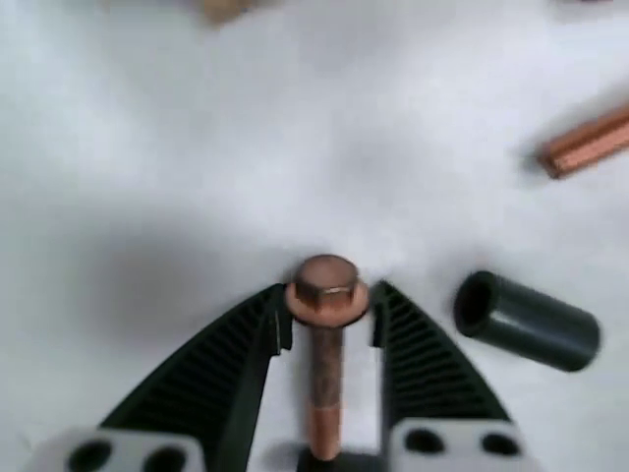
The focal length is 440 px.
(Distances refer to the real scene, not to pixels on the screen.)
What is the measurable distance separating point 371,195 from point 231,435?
0.192 ft

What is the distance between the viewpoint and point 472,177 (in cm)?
10.2

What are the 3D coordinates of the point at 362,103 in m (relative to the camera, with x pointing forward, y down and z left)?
(0.093, -0.028, -0.010)

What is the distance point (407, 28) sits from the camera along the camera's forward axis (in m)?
0.086

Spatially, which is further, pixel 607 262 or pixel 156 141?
pixel 607 262

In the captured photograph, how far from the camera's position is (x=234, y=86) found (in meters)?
0.090

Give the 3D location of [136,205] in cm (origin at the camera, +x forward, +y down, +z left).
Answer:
(10.2, -0.7, 4.1)

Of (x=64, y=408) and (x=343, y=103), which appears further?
(x=64, y=408)

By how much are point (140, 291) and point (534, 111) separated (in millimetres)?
102

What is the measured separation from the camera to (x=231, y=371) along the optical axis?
0.313 ft

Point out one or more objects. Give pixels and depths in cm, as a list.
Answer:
- bolt (324, 379): 11.8 cm

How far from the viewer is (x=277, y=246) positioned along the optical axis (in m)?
0.109

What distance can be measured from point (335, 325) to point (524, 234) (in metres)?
0.052

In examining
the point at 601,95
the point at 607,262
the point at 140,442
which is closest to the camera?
the point at 140,442

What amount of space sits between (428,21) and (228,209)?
0.189ft

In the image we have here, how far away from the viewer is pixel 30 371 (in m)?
0.125

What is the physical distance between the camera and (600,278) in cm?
11.8

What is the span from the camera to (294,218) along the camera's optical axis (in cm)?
10.5
